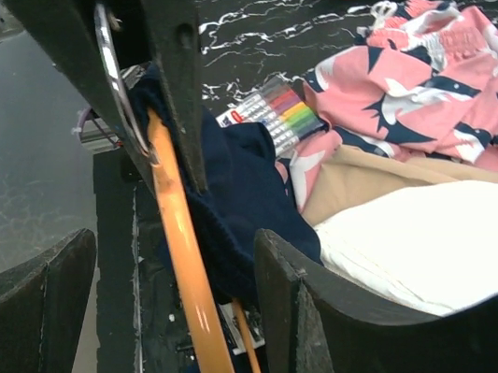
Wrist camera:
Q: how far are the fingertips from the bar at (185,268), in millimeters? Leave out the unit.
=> 13
